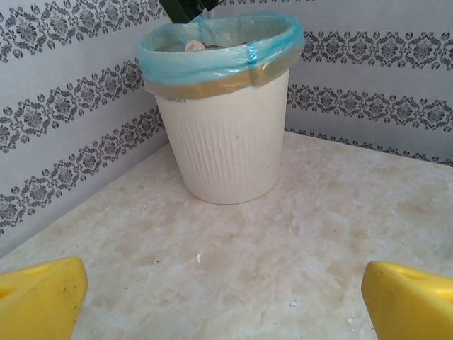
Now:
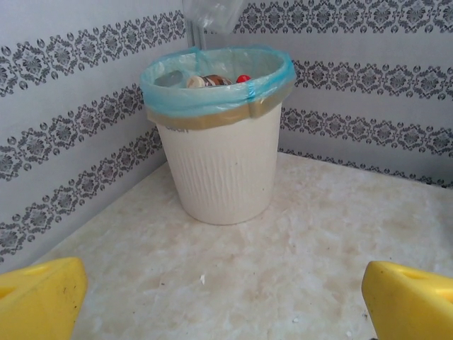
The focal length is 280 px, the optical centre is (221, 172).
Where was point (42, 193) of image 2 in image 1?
[41, 167]
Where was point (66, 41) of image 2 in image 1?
[63, 8]
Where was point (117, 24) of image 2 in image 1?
out of view
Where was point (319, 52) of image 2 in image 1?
[334, 21]
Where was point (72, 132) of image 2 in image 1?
[71, 106]
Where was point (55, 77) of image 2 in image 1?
[52, 47]
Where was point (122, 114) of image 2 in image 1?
[124, 89]
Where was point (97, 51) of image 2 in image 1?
[96, 21]
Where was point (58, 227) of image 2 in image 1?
[58, 201]
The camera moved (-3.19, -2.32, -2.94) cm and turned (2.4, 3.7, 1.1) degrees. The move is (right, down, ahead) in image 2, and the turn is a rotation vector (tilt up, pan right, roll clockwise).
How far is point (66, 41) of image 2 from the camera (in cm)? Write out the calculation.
Same point in image 1: (63, 8)
Lens distortion: small
Without the rotation = (63, 8) rotated by (-2.4, -3.7, -1.1) degrees = (39, 21)
Shift in x = 39 - 66 = -27 px
Pixels from centre = 39 - 221 = -182 px
Depth = (focal length * move right - pixels from centre * move ahead) / shift = (280 * (-3.19) - (-182) * (-2.94)) / (-27) = (-893.2 - 535.08) / (-27) = -1428.28 / (-27) = 52.9 cm
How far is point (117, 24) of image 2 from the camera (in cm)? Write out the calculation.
Same point in image 1: out of view, so can't triangulate
Depth by eye: about 61.0 cm
